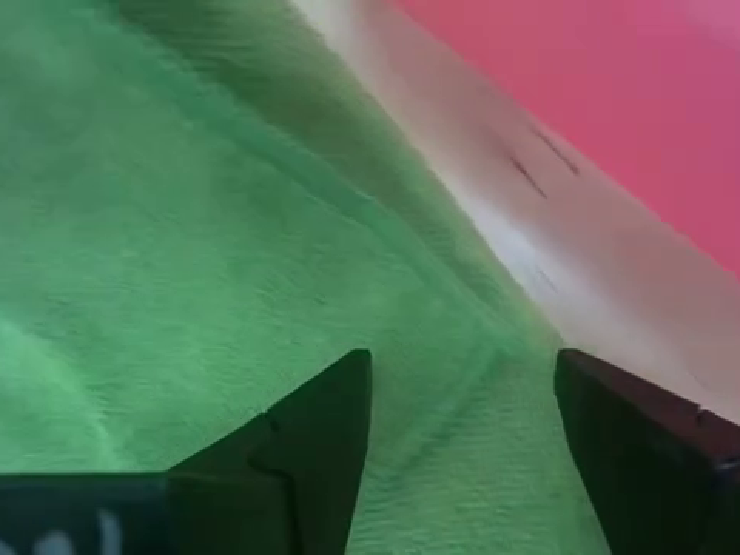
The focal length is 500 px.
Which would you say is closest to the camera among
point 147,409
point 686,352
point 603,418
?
point 603,418

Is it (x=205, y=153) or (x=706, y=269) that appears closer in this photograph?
(x=706, y=269)

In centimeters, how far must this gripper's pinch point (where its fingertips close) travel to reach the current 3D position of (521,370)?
2.1

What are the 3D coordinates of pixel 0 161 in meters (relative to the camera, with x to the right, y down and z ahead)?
(-0.102, -0.032, 0.148)

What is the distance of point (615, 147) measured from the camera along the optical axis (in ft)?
0.40

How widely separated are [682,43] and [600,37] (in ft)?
0.07

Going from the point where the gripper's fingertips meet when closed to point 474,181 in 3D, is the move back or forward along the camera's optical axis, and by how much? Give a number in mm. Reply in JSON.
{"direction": "forward", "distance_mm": 20}

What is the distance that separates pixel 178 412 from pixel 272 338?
0.03 m

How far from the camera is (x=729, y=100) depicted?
0.12 metres

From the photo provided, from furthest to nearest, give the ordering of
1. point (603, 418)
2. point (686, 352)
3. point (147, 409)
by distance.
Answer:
1. point (147, 409)
2. point (686, 352)
3. point (603, 418)

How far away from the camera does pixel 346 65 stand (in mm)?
138

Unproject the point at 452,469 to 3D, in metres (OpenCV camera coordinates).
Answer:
(0.020, 0.046, 0.119)

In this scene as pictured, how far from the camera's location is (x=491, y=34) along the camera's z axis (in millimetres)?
132

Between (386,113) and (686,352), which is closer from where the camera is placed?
(686,352)

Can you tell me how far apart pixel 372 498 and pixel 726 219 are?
0.11 m

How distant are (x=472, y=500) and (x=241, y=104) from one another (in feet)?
0.39

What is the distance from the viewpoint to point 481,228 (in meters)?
0.13

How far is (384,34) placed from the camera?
137 millimetres

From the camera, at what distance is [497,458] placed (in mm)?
117

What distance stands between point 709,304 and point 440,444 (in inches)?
2.91

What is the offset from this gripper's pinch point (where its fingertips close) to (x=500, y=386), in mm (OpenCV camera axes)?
(11, 7, 12)

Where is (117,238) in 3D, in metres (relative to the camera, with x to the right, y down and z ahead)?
(-0.068, -0.011, 0.142)

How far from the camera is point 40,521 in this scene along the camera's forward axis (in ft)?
0.12

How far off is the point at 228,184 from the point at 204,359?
0.155 feet

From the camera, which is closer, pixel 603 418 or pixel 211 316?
pixel 603 418

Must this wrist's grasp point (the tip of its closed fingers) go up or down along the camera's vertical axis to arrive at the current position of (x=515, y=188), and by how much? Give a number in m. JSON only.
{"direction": "up", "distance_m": 0.042}

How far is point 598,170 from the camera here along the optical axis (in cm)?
12.2
